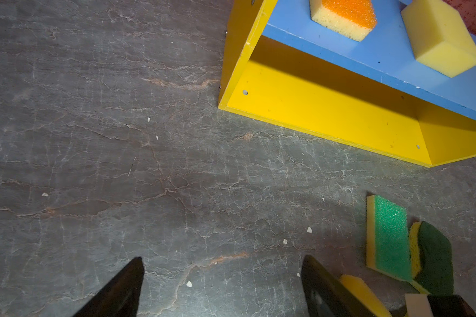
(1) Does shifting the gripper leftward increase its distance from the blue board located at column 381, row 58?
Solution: Yes
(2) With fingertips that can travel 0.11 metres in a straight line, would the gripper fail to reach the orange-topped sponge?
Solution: Yes
